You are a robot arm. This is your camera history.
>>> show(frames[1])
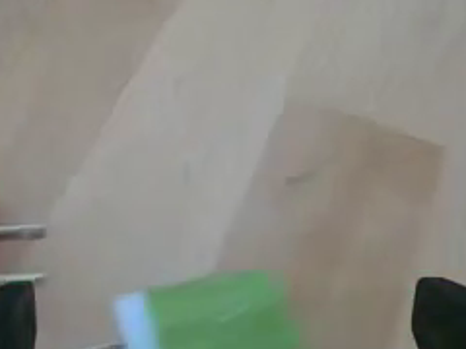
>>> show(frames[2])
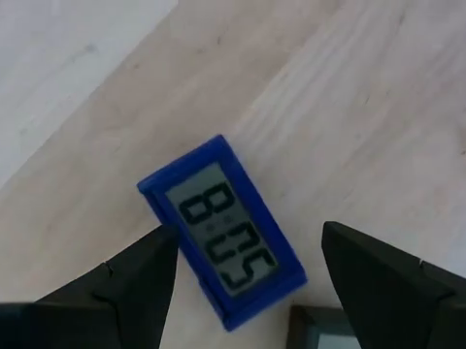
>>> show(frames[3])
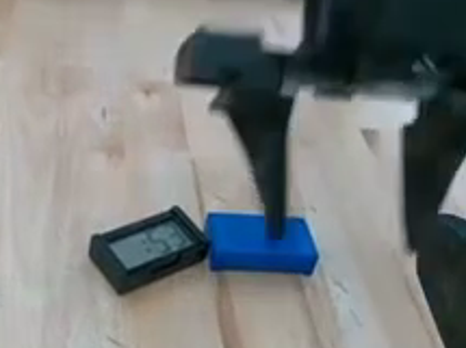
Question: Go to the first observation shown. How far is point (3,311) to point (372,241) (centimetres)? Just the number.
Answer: 11

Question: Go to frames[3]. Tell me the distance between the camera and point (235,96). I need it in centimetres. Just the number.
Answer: 34

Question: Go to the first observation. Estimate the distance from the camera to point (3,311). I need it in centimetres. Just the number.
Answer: 9

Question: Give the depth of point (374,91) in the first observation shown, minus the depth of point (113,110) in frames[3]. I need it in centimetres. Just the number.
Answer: -32

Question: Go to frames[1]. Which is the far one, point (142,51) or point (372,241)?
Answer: point (142,51)

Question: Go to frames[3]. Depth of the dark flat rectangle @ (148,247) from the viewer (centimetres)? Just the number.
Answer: 40

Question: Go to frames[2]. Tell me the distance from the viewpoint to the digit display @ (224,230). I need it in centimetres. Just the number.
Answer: 11

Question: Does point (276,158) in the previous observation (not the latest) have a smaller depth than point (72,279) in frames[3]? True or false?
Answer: true

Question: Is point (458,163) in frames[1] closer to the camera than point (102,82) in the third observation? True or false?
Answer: true

